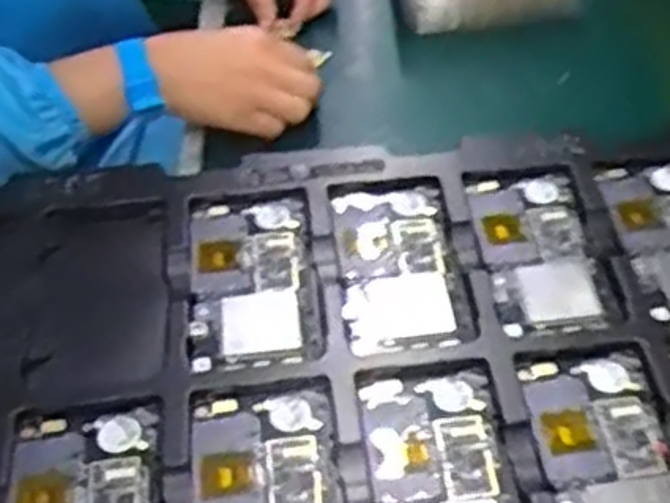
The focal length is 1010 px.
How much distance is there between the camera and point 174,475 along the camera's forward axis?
1.591 feet

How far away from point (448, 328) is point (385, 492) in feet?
0.34

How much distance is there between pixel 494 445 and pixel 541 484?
31mm

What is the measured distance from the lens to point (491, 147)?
0.64m

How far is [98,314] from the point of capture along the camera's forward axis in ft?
1.87

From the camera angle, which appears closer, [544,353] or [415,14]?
[544,353]

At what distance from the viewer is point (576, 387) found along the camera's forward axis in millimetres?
519

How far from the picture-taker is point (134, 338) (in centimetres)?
54.7

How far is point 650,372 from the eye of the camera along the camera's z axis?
0.52 meters

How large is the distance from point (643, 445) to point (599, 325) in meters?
0.08

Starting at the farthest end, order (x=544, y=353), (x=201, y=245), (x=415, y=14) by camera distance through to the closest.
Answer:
(x=415, y=14) > (x=201, y=245) > (x=544, y=353)

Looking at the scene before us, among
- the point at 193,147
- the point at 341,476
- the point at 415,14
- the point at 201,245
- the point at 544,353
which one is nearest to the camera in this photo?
the point at 341,476

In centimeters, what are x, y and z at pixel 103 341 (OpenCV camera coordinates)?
(-12.2, 4.7, 55.3)

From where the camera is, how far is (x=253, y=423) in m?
0.51

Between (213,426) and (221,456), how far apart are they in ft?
0.06

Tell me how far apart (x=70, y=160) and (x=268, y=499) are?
0.29m

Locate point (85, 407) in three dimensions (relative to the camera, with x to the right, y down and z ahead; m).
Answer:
(-0.122, 0.077, 0.517)

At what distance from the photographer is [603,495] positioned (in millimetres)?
473

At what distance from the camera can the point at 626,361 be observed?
1.731ft

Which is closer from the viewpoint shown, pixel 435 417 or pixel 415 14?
pixel 435 417

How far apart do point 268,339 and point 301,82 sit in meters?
0.22

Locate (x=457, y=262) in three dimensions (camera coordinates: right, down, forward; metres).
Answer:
(0.071, 0.006, 0.579)

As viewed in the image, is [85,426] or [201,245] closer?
[85,426]
